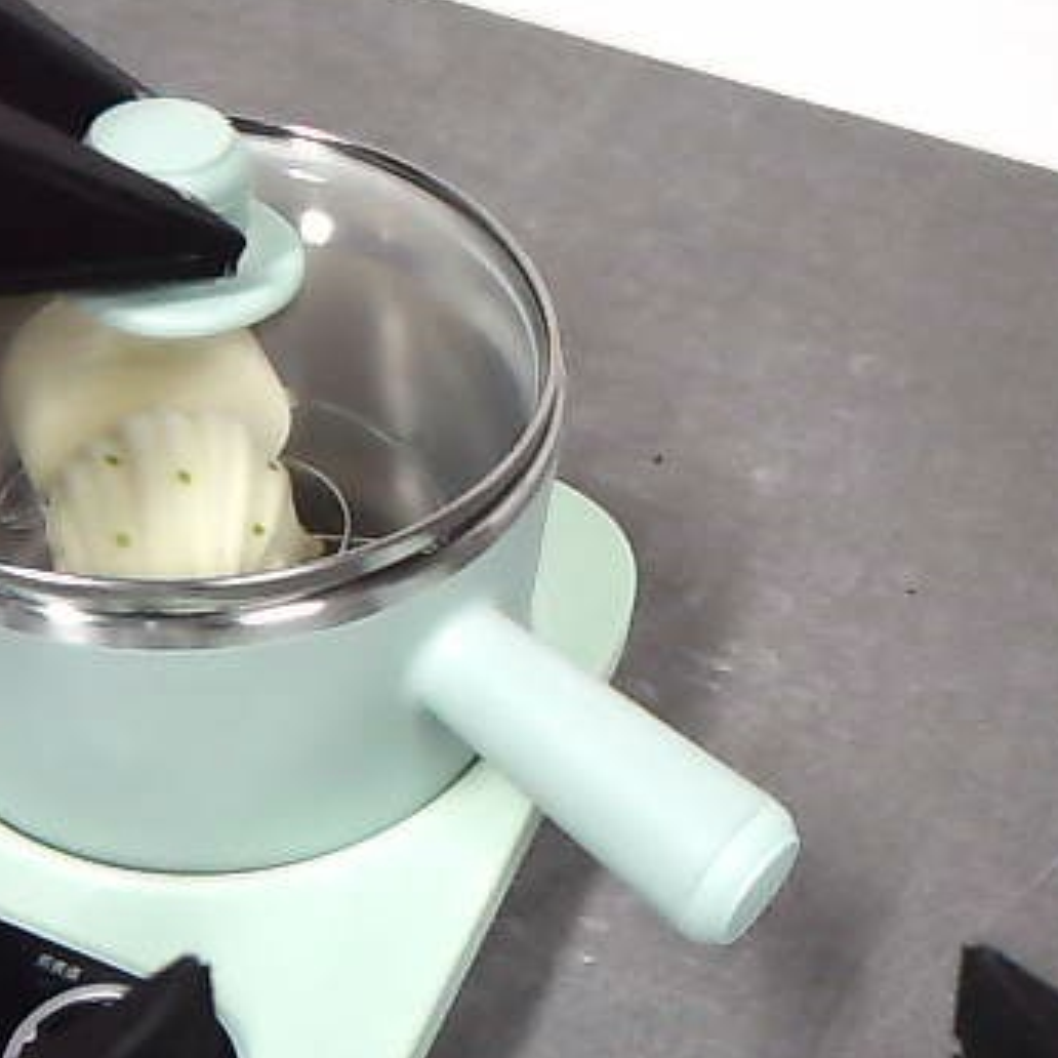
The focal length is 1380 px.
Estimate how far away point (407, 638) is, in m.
0.27
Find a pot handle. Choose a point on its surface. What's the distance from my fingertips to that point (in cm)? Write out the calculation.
Where the fingertips would meet: at (595, 998), depth: about 12.3 cm
Pot handle: at (644, 801), depth: about 25.9 cm
Ahead = object depth - fingertip depth = 25.9 - 12.3 = 13.6 cm
Right of the fingertips: about 1.0 cm
Down from the fingertips: about -0.4 cm
Total distance = sqrt(ahead^2 + right^2 + down^2) = sqrt(13.6^2 + 1.0^2 + (-0.4)^2) = 13.6 cm
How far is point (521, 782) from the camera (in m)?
0.28
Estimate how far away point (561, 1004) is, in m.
0.36
